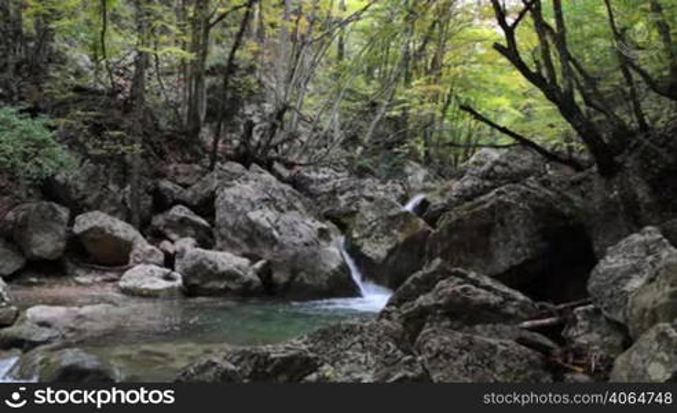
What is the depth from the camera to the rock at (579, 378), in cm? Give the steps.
Opposite edges: (562, 379), (593, 379)
Real size across the line of sight ≈ 25.8 cm
Apparent size = 593 - 562 = 31 px
Focal length ≈ 600 px
Depth = focal length * real size / apparent size = 600 * 25.8 / 31 = 499.4 cm
